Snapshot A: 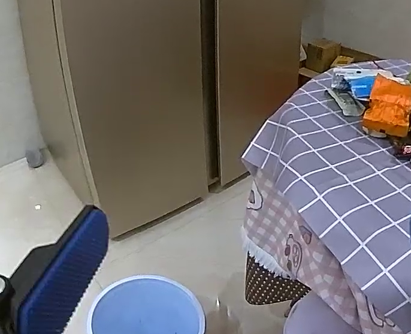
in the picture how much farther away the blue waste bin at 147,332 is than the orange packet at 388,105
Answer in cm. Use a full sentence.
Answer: The camera's distance to the blue waste bin at 147,332 is greater than its distance to the orange packet at 388,105 by 49.3 centimeters.
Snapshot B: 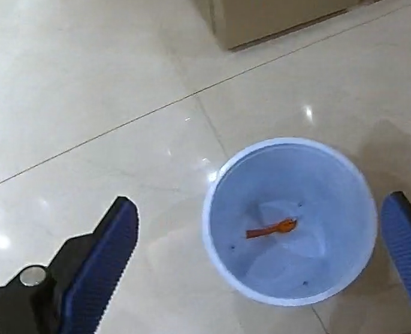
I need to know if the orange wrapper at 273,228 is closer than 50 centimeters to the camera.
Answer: No.
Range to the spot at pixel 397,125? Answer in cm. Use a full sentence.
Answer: The depth of the spot at pixel 397,125 is 79.5 centimeters.
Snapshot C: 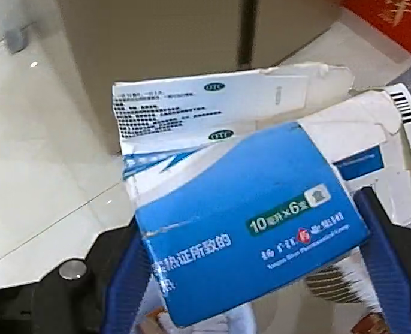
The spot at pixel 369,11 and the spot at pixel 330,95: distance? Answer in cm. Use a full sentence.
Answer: The estimated distance from the spot at pixel 330,95 to the spot at pixel 369,11 is 132.7 centimeters.
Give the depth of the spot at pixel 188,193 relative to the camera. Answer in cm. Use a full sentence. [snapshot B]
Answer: The photo places the spot at pixel 188,193 at a depth of 80.2 centimeters.
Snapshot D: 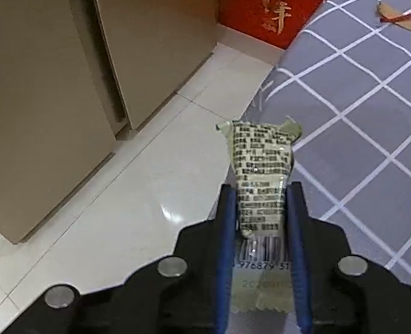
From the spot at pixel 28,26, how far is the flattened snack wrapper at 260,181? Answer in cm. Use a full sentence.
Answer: Going straight from the spot at pixel 28,26 to the flattened snack wrapper at 260,181 covers 64.2 centimeters.
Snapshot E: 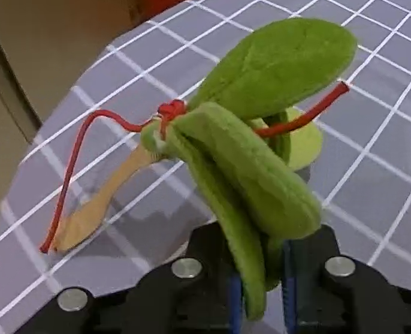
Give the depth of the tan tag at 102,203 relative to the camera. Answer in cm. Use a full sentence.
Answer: The tan tag at 102,203 lies at roughly 16.9 centimeters from the camera.
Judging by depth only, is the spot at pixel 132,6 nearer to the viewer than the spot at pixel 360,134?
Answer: No.
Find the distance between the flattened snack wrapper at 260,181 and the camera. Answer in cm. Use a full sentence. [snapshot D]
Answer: From the lens, the flattened snack wrapper at 260,181 is about 11.7 centimeters away.
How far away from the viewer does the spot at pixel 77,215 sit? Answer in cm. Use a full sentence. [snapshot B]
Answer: The z-distance from the camera to the spot at pixel 77,215 is 81.3 centimeters.
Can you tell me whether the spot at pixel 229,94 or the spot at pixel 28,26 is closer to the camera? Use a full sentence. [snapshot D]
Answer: Of the spot at pixel 229,94 and the spot at pixel 28,26, nearest the camera position is the spot at pixel 28,26.
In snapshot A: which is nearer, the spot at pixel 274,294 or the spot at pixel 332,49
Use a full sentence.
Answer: Of the two, the spot at pixel 274,294 and the spot at pixel 332,49, the one nearest the camera is the spot at pixel 274,294.
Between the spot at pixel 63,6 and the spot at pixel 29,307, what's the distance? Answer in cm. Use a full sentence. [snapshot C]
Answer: The distance of the spot at pixel 63,6 from the spot at pixel 29,307 is about 58.7 centimeters.
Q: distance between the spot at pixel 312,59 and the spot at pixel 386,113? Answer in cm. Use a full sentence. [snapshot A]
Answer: Going straight from the spot at pixel 312,59 to the spot at pixel 386,113 covers 125.7 centimeters.
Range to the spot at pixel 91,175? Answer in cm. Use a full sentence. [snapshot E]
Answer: The distance from the camera to the spot at pixel 91,175 is 18.5 centimeters.
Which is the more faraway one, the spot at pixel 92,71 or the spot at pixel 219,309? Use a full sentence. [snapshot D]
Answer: Depth comparison of the spot at pixel 92,71 and the spot at pixel 219,309: the farther is the spot at pixel 92,71.
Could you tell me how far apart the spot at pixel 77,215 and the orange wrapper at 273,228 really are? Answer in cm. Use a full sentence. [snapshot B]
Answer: distance from the spot at pixel 77,215 to the orange wrapper at 273,228 is roughly 43.9 centimeters
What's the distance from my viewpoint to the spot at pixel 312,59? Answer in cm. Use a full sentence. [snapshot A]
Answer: From where the picture was taken, the spot at pixel 312,59 is about 155.0 centimeters away.
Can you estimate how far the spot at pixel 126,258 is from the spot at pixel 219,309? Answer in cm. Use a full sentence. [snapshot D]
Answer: The real-world distance between the spot at pixel 219,309 and the spot at pixel 126,258 is approximately 84.6 centimeters.
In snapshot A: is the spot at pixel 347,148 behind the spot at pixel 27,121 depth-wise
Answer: No.
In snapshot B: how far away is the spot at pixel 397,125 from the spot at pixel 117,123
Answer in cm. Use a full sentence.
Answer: distance from the spot at pixel 117,123 to the spot at pixel 397,125 is roughly 68.0 centimeters
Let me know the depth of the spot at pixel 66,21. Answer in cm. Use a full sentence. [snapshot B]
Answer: The camera is separated from the spot at pixel 66,21 by 102.9 centimeters.
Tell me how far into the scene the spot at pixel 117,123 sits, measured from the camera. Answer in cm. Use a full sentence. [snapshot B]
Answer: The distance between the camera and the spot at pixel 117,123 comes out to 88.1 centimeters.
